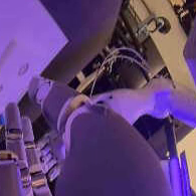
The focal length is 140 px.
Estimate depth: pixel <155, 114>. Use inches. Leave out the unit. 21.0
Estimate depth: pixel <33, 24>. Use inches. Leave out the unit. 6.7
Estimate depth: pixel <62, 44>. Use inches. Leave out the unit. 12.2
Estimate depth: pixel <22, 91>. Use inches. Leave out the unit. 11.4
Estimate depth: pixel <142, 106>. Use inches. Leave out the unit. 19.8
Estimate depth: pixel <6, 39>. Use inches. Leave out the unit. 5.6
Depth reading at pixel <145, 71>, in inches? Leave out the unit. 27.6
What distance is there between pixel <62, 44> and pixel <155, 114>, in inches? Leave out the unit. 15.9
